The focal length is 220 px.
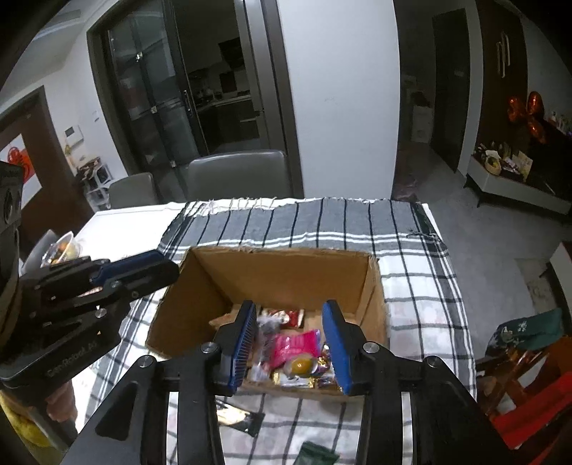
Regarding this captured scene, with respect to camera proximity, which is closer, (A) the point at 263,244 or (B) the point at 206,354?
(B) the point at 206,354

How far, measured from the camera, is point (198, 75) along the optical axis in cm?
252.6

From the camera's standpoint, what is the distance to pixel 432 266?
0.373 m

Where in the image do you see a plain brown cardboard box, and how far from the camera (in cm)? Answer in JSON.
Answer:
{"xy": [250, 275], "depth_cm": 29.2}

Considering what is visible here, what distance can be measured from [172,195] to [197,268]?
187.3cm

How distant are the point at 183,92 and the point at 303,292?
1.545 m

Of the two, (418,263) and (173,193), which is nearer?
(418,263)

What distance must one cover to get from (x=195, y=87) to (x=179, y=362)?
3.884 metres

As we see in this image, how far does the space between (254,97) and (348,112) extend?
2.195 feet

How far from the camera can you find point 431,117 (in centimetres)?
225.8

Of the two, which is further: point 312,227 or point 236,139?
point 236,139

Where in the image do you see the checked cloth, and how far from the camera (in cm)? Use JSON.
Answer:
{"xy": [411, 229], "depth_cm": 45.2}

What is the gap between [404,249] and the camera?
0.416 metres

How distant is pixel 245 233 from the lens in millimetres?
516

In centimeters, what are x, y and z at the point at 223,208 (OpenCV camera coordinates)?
(-18.9, -10.9, 60.8)

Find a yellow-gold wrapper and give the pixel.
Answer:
[302,365]

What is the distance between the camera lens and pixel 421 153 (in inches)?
93.31

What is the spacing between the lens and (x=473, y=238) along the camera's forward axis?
1.290 metres

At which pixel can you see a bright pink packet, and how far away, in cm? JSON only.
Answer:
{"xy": [295, 345], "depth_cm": 28.4}

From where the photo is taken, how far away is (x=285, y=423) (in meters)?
0.229

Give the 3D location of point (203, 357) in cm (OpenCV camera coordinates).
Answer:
(-3.3, 4.3, 7.3)
